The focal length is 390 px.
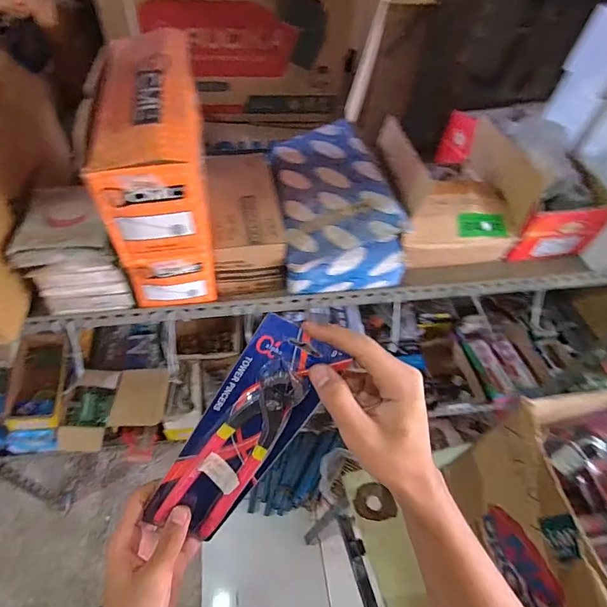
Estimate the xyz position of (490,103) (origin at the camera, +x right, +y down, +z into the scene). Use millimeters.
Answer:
(398, -435, 912)

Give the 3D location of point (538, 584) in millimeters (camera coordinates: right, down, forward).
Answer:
(302, 368, 533)

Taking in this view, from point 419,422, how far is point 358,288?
359 mm

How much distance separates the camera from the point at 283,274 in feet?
2.07

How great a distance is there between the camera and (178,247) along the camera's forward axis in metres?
0.50

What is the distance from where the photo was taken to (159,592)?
1.057 ft

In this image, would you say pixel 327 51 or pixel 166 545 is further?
pixel 327 51

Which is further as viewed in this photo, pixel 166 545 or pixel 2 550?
pixel 2 550

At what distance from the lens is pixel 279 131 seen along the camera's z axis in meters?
0.91

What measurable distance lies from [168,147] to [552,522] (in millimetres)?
632

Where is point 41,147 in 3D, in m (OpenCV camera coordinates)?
(-0.482, -0.285, 0.680)

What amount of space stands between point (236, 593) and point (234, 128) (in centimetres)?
142.9

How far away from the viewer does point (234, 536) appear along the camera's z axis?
4.409ft

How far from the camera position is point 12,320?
518mm

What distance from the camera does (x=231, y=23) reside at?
0.78m

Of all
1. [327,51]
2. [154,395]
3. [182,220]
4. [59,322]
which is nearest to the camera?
[182,220]

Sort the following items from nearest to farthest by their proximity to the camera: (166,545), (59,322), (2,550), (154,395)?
(166,545) → (59,322) → (154,395) → (2,550)

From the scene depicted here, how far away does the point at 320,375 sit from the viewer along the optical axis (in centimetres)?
30.5

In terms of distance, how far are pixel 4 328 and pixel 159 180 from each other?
12.75 inches

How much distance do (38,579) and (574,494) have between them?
1543mm

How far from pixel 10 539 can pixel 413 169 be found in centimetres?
167.3

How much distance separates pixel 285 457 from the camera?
1432mm

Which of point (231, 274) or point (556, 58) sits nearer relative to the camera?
point (231, 274)
